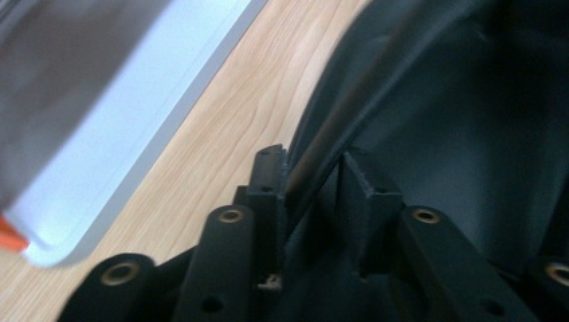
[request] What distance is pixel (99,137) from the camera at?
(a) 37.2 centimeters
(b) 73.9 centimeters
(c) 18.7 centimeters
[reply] c
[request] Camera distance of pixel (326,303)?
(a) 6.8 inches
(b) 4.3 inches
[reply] b
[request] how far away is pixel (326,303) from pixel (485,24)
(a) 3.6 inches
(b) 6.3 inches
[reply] b
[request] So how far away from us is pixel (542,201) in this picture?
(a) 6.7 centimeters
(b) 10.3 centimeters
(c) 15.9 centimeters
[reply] b
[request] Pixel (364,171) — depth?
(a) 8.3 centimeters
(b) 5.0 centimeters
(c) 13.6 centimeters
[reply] a
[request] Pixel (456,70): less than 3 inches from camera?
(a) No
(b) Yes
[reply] a
